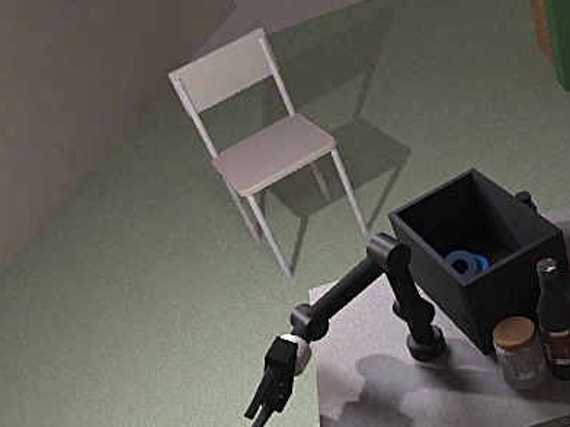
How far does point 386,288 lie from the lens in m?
1.605

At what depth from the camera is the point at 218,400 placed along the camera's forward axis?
9.189 ft

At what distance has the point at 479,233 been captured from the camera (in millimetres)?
1595

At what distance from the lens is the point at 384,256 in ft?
4.124

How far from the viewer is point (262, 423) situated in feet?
4.319

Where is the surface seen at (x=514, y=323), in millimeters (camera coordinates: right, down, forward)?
(375, 179, 1229)

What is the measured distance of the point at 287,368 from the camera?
1.293m

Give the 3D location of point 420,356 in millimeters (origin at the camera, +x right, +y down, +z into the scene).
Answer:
(247, 261, 1378)

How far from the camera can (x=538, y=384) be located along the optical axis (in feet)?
4.050

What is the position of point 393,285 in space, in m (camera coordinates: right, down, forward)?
(0.185, 0.123, 1.308)

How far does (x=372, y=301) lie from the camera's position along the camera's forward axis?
158.6 centimetres

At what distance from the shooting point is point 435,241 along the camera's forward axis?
156.7cm
